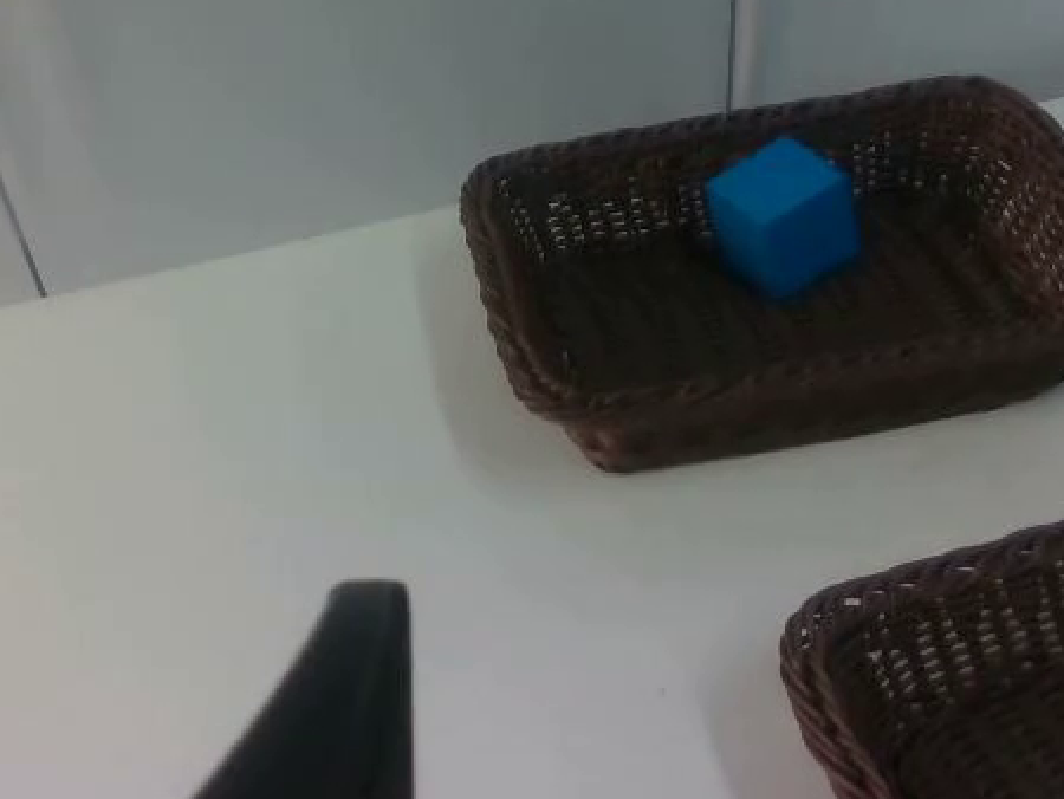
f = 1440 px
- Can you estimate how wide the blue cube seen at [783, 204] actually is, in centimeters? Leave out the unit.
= 7.0
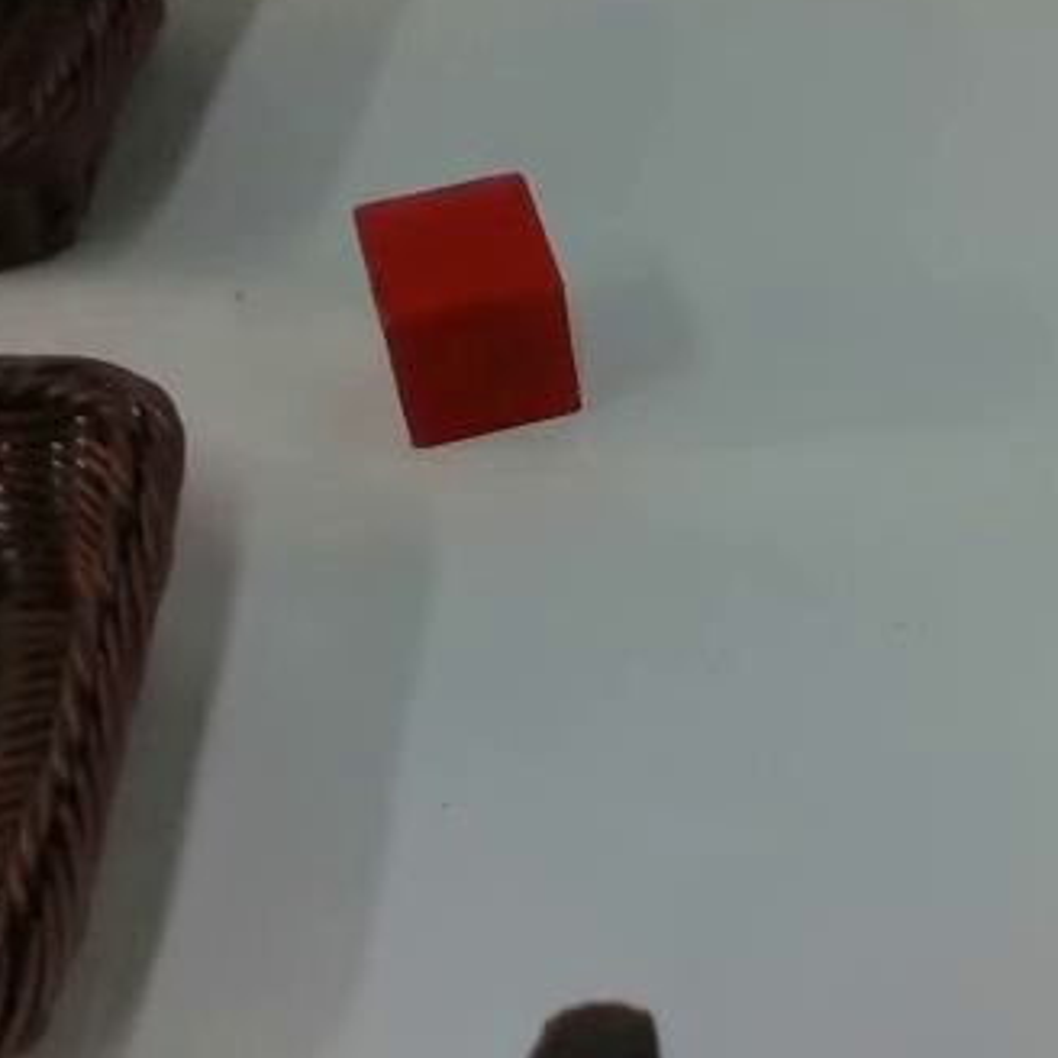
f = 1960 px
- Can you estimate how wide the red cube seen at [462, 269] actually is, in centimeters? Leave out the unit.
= 4.8
